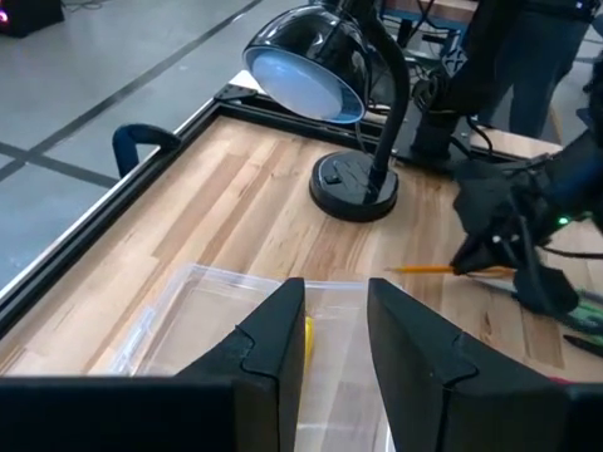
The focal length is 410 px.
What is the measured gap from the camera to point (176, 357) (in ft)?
1.290

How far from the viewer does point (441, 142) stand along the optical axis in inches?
24.84

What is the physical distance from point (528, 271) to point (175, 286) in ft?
1.190

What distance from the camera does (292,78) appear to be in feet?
1.201

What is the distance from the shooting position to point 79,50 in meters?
2.861

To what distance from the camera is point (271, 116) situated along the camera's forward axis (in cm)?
70.1

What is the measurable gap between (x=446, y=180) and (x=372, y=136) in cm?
14.3

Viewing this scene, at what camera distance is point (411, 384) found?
0.247 feet

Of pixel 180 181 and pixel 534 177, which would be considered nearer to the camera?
pixel 534 177

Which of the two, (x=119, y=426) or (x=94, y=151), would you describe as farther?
(x=94, y=151)

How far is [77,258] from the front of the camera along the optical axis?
1.516 feet

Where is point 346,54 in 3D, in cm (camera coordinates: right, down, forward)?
(3.9, -15.2, 35.9)

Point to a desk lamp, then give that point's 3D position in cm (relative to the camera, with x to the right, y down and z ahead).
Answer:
(320, 77), at (1.7, -13.0, 35.6)

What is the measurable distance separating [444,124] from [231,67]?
2.558 m

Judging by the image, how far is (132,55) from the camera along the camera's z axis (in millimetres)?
2870

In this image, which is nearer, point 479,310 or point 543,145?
point 479,310

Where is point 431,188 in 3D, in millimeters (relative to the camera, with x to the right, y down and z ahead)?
(199, -57, 620)

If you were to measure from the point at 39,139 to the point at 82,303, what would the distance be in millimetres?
2068
